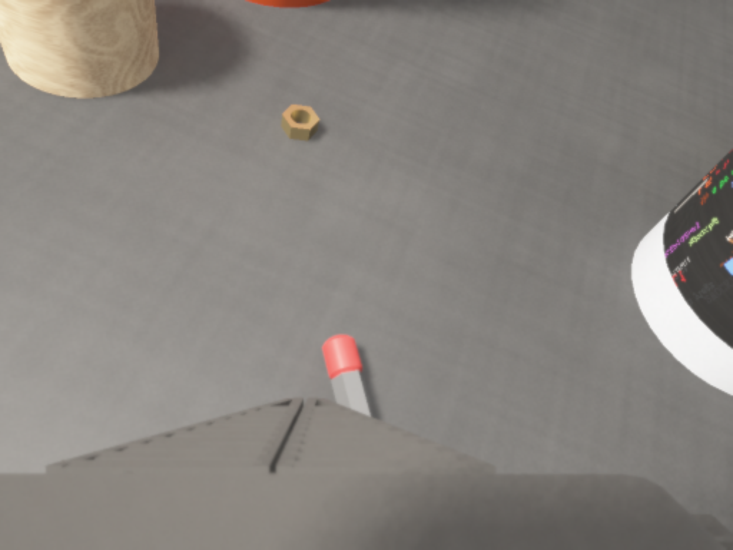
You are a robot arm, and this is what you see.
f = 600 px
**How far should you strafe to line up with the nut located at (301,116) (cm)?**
0.5 to the left

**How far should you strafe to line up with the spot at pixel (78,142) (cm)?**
6.4 to the left

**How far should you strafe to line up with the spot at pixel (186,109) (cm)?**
3.9 to the left

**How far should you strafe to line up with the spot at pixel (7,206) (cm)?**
7.4 to the left

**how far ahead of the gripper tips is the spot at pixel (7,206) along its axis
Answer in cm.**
2.5

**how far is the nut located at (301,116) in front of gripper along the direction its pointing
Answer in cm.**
6.3

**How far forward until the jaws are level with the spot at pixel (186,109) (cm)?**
5.8

